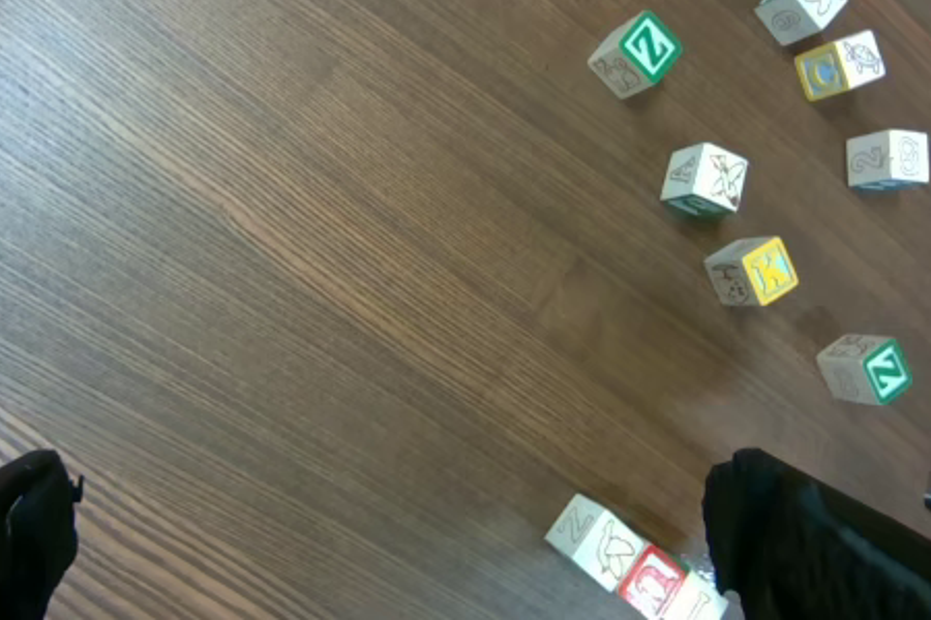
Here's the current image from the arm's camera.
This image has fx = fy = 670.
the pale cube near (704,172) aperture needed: 3.8 centimetres
